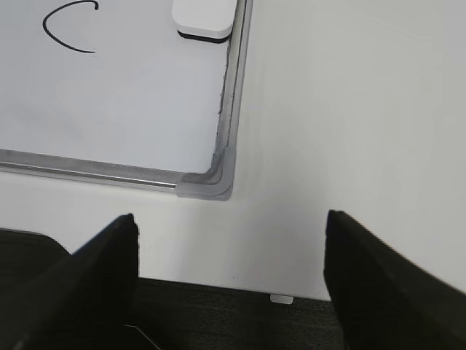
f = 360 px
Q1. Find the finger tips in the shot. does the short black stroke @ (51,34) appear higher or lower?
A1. Higher

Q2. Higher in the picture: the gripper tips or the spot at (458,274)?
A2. The gripper tips

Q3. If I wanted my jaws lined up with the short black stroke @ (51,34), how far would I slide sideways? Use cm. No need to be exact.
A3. Left by 18 cm

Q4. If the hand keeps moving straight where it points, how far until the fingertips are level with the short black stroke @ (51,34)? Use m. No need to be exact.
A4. About 0.29 m

